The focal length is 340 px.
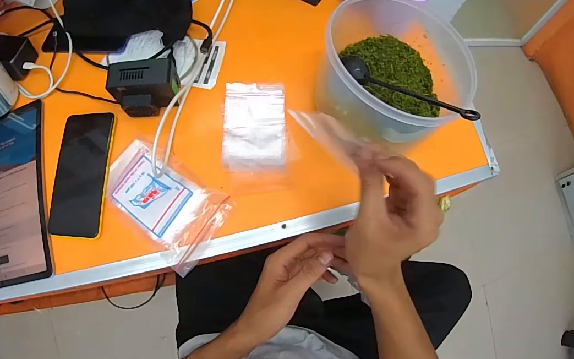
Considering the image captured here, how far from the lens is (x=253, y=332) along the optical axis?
32.7cm

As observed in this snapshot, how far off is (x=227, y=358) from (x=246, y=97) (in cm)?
31.1

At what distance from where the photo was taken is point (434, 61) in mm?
380

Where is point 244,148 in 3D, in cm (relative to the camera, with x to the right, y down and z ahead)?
(-4.9, -3.6, 39.0)

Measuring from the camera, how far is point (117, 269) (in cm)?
34.0

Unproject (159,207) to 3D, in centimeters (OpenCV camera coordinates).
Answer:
(-14.0, 3.1, 35.3)

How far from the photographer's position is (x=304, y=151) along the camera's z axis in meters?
0.401

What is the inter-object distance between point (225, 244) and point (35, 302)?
1046 mm

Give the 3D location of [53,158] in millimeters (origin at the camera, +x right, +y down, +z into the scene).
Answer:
(-298, -31, 358)

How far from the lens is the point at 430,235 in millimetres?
246

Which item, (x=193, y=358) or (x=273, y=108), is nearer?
(x=193, y=358)

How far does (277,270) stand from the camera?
1.132 ft

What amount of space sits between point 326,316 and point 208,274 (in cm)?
30.7

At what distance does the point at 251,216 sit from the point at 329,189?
0.317 ft

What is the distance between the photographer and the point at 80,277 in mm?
332

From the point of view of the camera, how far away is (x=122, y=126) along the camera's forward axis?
1.263ft

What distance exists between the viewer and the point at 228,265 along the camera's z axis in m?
0.566

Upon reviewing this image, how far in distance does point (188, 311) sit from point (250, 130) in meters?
0.374

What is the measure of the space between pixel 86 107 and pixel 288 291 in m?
0.341
